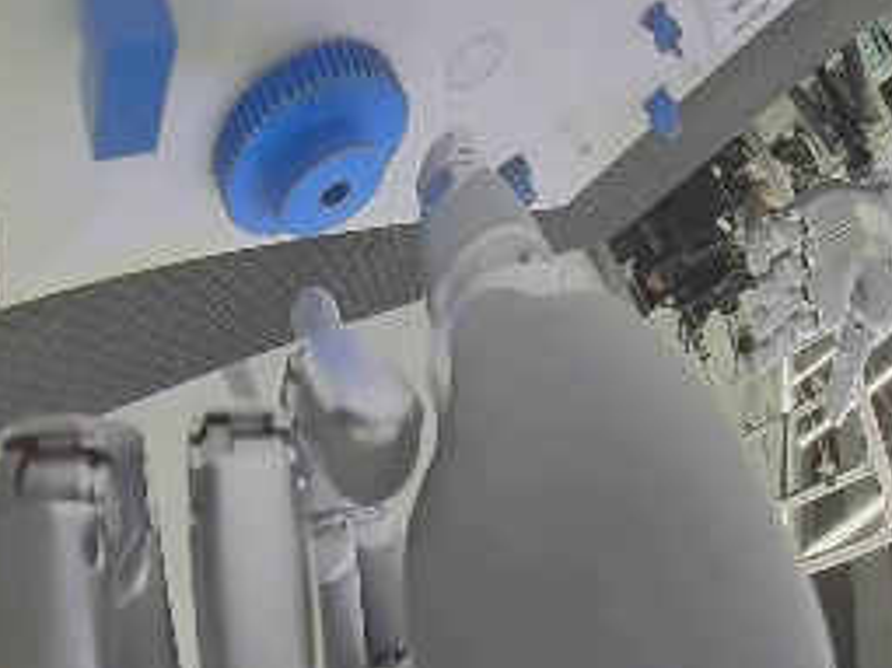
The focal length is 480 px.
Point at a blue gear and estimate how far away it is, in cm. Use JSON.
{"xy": [320, 131], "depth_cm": 11.8}
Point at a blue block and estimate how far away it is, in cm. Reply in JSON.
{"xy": [127, 19], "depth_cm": 5.4}
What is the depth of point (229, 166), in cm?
11.4
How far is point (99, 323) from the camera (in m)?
0.152
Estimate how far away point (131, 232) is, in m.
0.125
